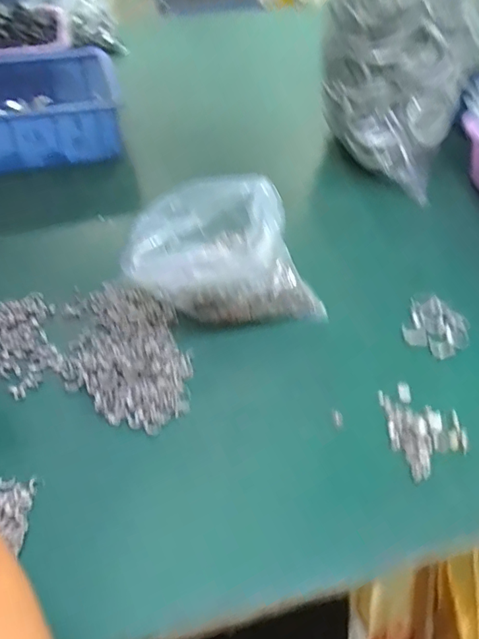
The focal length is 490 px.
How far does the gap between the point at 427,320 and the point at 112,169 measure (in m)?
0.512

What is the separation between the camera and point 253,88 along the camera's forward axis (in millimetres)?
1179

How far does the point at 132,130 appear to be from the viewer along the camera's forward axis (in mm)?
1048

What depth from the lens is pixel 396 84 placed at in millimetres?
578

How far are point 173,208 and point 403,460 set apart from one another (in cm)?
31.4

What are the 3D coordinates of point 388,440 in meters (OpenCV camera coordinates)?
(0.121, 0.098, 0.402)

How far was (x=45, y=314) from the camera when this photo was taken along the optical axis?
1.662ft

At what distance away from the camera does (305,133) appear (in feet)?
4.853

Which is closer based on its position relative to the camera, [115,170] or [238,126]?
[115,170]

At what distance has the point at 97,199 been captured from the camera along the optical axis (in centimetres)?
73.0

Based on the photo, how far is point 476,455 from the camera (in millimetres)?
393

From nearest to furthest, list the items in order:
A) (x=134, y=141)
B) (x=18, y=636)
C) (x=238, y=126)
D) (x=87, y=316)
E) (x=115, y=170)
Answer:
(x=18, y=636) → (x=87, y=316) → (x=115, y=170) → (x=134, y=141) → (x=238, y=126)

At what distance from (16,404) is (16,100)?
0.717 metres

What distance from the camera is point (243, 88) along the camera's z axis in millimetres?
1144

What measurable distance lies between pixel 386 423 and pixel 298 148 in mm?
1263

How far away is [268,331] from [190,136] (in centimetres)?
83.5

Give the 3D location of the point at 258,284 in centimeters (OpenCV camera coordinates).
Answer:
(1.8, -3.3, 46.2)

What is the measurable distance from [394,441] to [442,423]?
4.3 cm

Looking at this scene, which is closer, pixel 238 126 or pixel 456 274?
pixel 456 274

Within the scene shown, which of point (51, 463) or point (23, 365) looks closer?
point (51, 463)

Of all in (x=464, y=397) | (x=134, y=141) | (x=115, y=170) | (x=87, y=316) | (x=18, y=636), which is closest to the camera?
(x=18, y=636)

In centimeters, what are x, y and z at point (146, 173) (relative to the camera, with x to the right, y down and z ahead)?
(-22.0, -34.7, 117.5)

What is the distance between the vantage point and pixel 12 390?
0.437m
